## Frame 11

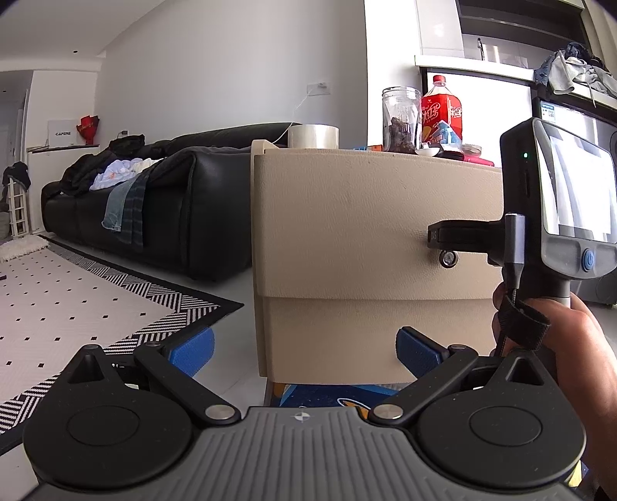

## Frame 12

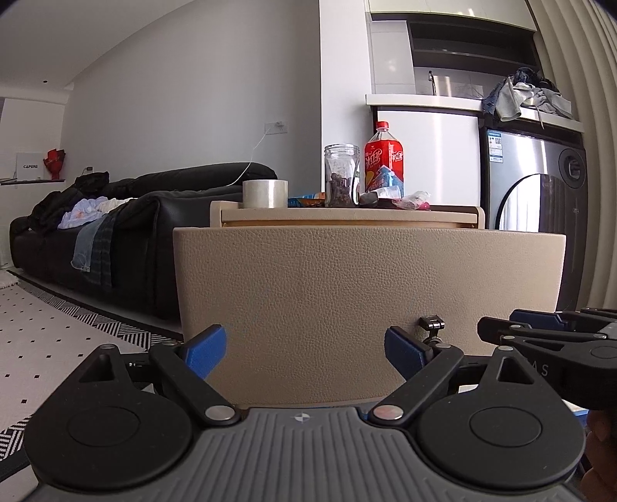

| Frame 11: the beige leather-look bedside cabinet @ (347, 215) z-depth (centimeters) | 33 |
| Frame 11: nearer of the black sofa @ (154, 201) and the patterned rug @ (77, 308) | patterned rug |
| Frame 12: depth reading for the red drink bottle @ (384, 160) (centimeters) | 62 |
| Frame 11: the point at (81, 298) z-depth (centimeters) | 87 |
